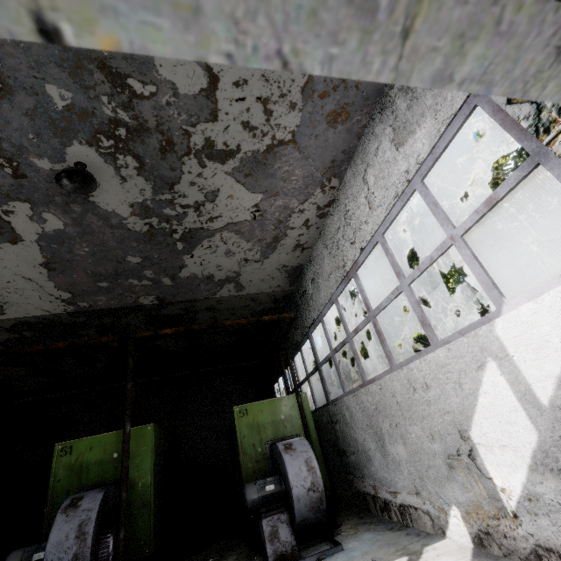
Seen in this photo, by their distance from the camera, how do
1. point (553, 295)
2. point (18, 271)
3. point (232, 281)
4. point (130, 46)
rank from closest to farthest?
point (130, 46), point (553, 295), point (18, 271), point (232, 281)

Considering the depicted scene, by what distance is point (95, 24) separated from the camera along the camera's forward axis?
0.81 feet

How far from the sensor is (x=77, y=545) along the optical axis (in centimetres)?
446

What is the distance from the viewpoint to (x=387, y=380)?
577 cm

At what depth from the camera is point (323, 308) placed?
28.2 ft

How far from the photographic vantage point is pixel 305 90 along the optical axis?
483 centimetres

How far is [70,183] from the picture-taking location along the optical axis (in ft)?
16.3

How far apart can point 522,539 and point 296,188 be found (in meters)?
6.74

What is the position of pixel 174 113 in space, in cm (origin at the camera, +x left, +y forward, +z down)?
(176, 468, -279)

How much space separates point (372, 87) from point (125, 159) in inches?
184

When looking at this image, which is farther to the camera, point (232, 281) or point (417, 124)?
point (232, 281)

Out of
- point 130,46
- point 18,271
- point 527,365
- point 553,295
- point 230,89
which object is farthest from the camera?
point 18,271

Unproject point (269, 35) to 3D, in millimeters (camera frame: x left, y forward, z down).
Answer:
(11, 281, -246)

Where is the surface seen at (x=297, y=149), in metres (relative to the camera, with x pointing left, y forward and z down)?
(-0.35, 5.77, -2.69)

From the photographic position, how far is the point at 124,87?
13.8ft

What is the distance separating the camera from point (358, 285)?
6.55 m

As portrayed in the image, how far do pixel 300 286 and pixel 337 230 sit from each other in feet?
11.5

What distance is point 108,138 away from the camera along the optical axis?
4781 mm

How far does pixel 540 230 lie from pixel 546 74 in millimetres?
10534

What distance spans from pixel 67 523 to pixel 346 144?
28.1 ft

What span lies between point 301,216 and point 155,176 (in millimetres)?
3628

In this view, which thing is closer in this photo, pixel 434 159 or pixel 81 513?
pixel 434 159

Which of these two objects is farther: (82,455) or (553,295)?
(82,455)
